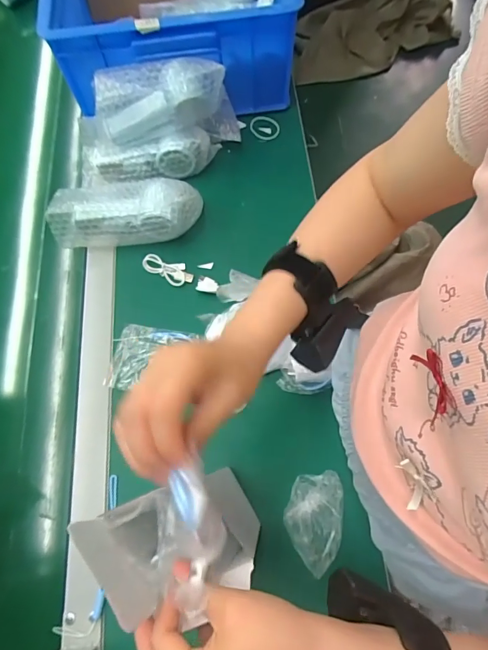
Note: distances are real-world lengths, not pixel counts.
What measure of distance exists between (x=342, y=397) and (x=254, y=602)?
0.234 m

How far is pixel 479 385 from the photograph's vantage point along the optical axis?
0.637ft

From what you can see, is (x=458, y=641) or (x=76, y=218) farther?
(x=76, y=218)

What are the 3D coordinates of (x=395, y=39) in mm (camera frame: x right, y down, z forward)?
(653, -1235, 1793)

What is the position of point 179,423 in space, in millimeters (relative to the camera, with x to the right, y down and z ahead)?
(-34, 51, 218)

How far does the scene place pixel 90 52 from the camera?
0.542m

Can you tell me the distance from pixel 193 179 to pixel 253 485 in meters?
0.442

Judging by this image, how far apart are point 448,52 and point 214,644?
7.387 ft

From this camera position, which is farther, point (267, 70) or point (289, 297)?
point (267, 70)

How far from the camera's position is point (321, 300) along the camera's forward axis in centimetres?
32.4

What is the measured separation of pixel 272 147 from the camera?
660mm

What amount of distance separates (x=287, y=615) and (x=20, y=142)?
4.511 feet

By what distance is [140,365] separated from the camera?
52.2 cm

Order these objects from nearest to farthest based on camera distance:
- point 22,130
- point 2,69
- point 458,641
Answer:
point 458,641 < point 2,69 < point 22,130

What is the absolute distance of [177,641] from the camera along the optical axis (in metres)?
0.244

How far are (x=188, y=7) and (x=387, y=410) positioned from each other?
707mm

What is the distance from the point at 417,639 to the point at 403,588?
0.662 feet

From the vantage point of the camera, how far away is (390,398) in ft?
1.013

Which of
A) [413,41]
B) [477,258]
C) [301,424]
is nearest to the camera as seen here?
[477,258]

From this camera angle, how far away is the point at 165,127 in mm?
578

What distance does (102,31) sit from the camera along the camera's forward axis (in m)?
0.522

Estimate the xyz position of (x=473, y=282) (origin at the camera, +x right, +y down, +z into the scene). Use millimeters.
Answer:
(109, -20, 197)

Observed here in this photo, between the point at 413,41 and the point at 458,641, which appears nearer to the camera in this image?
the point at 458,641
